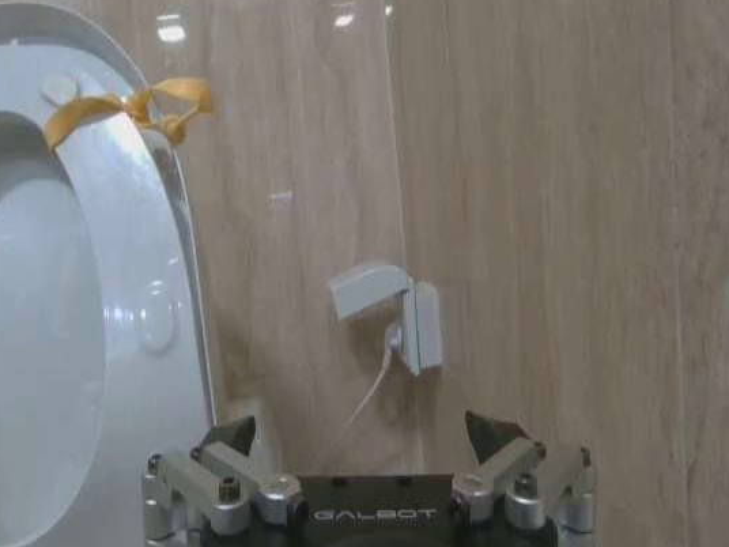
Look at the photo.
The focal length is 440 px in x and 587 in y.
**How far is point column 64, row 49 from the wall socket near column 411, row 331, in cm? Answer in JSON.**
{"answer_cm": 50.2}

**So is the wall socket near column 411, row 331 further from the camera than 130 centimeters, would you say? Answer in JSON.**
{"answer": false}

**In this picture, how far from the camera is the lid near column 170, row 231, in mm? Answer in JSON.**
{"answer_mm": 410}

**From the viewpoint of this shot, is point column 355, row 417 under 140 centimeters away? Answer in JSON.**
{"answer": true}

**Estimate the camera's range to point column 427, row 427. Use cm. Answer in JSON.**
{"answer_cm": 75.9}

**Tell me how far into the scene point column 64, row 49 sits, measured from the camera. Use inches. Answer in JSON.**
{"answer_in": 18.2}

